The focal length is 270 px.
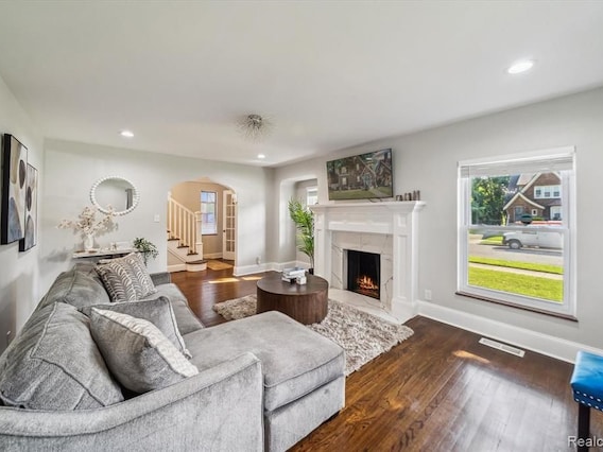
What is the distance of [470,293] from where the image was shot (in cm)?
315

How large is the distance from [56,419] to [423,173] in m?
3.78

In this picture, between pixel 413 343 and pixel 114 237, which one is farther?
pixel 114 237

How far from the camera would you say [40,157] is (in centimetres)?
365

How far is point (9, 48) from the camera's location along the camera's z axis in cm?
176

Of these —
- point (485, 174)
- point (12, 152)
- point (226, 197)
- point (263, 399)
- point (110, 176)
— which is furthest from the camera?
point (226, 197)

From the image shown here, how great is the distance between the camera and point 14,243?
2.48 meters

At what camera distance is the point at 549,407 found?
188cm

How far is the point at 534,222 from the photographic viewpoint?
2.76 metres

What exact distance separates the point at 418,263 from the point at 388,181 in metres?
1.19

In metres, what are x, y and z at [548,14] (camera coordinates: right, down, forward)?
(1.36, -1.17, 1.51)

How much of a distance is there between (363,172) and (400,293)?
1.84 m

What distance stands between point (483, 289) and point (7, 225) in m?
4.64

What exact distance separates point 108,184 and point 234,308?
302 cm

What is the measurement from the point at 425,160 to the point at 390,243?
48.3 inches

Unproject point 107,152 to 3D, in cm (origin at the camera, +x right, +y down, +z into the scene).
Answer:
(-321, -122, 434)

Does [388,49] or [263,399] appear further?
[388,49]

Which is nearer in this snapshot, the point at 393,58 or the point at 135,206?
the point at 393,58

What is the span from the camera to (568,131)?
250 centimetres

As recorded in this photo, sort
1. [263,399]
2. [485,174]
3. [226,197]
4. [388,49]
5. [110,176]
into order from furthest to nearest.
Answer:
[226,197] → [110,176] → [485,174] → [388,49] → [263,399]

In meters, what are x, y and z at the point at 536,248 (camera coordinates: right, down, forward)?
(2.38, 0.23, 2.77)

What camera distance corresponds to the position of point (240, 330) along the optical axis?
73.7 inches

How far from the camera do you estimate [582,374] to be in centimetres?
152
